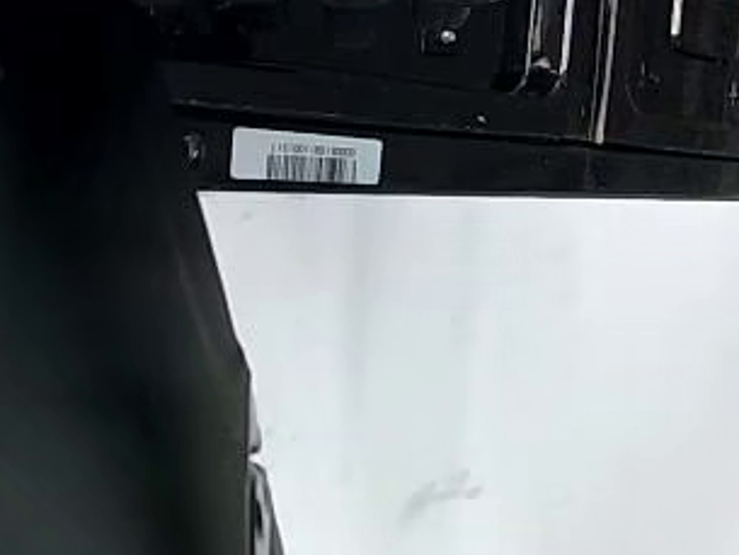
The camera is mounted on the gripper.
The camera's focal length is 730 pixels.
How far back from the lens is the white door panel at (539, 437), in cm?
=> I'd say 31.8cm.
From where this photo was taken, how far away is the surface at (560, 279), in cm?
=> I'd estimate 31.4cm.
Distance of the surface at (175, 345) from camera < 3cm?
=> No
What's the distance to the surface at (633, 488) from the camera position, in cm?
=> 37.5cm.
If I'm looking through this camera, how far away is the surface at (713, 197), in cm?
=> Close to 38.5cm.
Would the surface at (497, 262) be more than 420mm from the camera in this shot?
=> No
